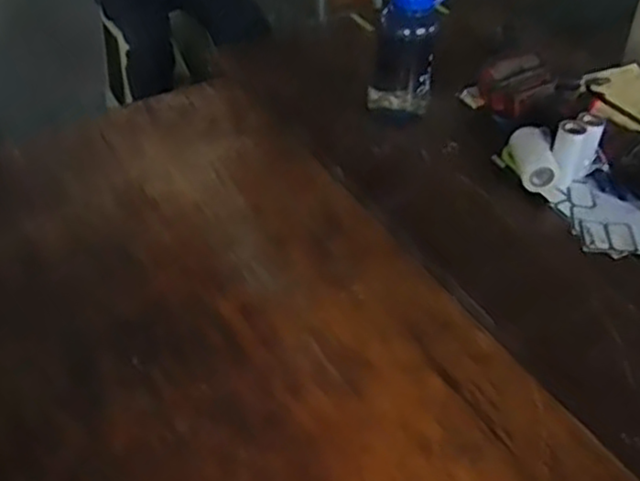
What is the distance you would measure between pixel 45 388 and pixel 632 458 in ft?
2.275

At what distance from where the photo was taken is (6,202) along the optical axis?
1187 millimetres

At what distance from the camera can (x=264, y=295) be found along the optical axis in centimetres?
102.1

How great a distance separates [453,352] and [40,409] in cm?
51.5

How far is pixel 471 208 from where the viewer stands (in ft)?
4.077

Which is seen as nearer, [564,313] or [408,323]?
[408,323]

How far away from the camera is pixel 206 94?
1.416m

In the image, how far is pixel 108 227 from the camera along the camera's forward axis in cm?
115.3

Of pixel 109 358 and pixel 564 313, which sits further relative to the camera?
pixel 564 313

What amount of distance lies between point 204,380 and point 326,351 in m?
0.161

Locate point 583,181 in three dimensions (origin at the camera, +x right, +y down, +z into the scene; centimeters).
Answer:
(43.7, -9.7, 122.7)

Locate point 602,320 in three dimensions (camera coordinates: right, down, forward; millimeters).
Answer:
(397, 112, 1039)

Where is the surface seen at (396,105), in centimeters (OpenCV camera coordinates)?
(14.6, -25.7, 140.6)

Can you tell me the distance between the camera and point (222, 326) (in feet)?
3.229

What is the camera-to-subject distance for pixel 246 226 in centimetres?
112.4

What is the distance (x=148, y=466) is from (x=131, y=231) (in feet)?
1.390

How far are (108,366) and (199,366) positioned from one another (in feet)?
0.376

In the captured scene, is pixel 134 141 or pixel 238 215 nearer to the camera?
pixel 238 215

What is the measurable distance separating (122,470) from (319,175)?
602 millimetres

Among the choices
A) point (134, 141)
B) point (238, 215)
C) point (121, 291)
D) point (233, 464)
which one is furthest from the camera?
point (134, 141)

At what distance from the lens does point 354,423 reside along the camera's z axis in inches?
34.46

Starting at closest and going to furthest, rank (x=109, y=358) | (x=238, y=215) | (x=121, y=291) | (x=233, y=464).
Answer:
1. (x=233, y=464)
2. (x=109, y=358)
3. (x=121, y=291)
4. (x=238, y=215)

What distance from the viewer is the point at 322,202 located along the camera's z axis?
1.159m
